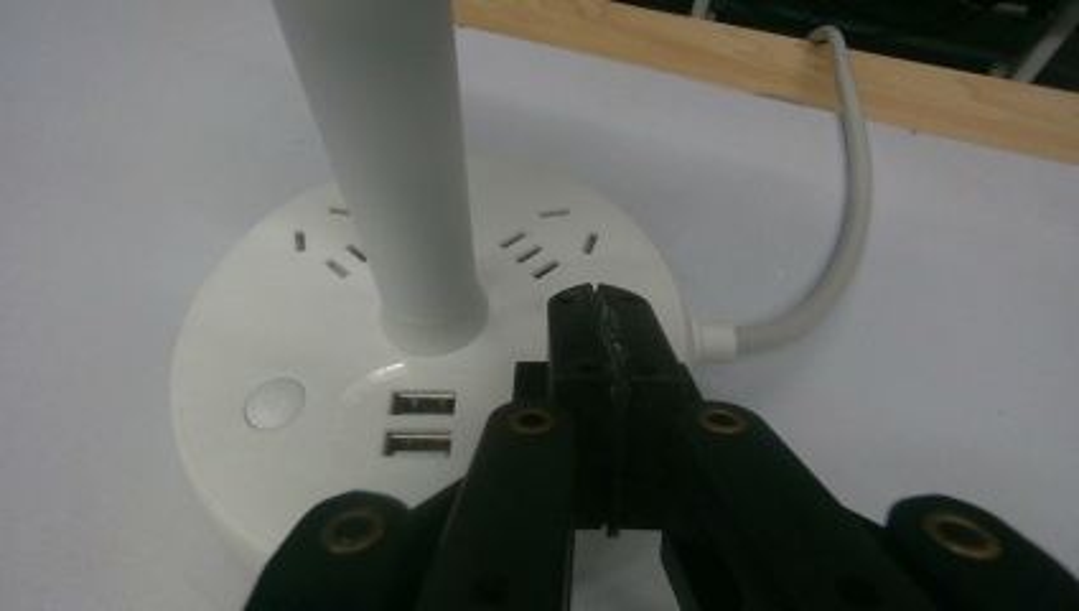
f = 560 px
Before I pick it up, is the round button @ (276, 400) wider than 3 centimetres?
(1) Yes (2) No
2
